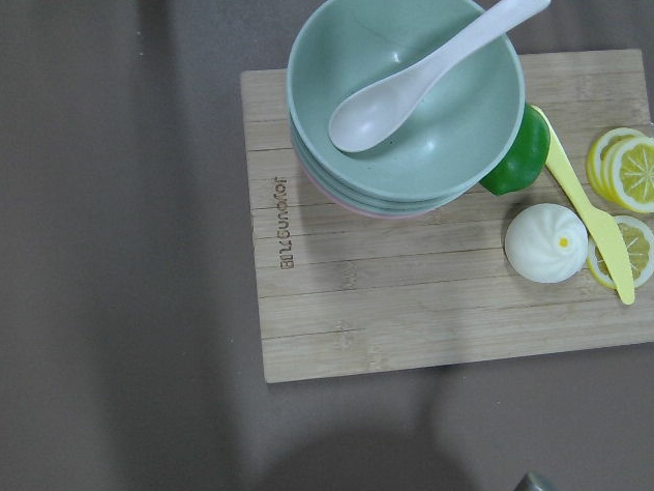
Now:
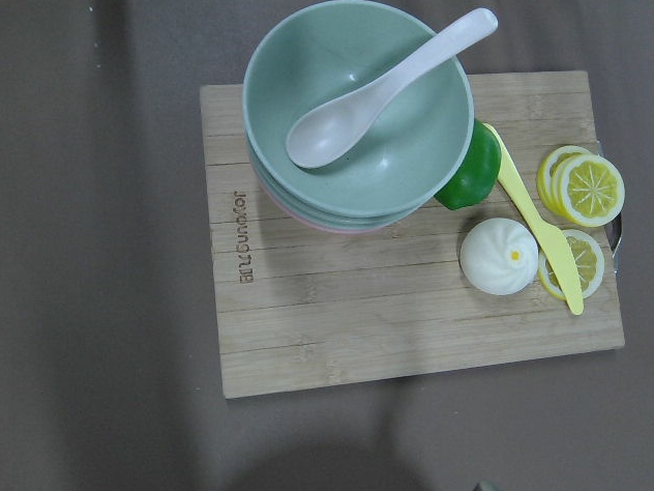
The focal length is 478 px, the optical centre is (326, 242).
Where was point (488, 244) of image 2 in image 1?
[535, 231]
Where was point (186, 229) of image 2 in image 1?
[228, 215]
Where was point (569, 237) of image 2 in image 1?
[620, 224]
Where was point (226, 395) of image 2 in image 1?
[267, 379]
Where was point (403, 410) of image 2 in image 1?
[444, 399]
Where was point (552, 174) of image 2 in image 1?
[602, 158]
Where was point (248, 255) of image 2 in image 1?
[289, 241]
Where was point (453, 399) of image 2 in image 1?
[496, 389]
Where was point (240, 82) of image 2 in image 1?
[282, 66]
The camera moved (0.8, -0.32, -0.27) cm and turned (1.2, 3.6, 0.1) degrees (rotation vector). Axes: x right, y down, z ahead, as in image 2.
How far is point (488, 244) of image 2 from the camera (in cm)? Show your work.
Same point in image 1: (535, 231)
Lens distortion: small
With the camera's turn undone = (535, 231) rotated by (-1.2, -3.6, -0.1) degrees = (500, 241)
Disparity in x = 500 − 488 = 12 px
Pixels from centre = 500 − 326 = 174 px
Depth = (focal length × move right − pixels from centre × move ahead) ÷ disparity = (478 × 0.8 − 174 × (-0.27)) ÷ 12 = (382.4 − (-46.98)) ÷ 12 = 429.38 ÷ 12 = 35.8 cm
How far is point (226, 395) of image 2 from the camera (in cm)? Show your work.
Same point in image 1: (267, 379)
Lens distortion: small
With the camera's turn undone = (267, 379) rotated by (-1.2, -3.6, -0.1) degrees = (236, 391)
Disparity in x = 236 − 226 = 10 px
Pixels from centre = 236 − 326 = -90 px
Depth = (focal length × move right − pixels from centre × move ahead) ÷ disparity = (478 × 0.8 − (-90) × (-0.27)) ÷ 10 = (382.4 − 24.3) ÷ 10 = 358.1 ÷ 10 = 35.8 cm
